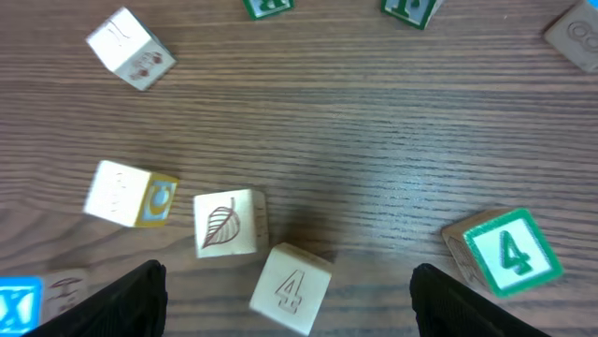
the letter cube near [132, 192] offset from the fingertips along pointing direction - 6.3 cm
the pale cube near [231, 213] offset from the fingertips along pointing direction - 5.1 cm
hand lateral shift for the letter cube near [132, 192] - left: 8.5 cm
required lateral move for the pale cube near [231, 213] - left
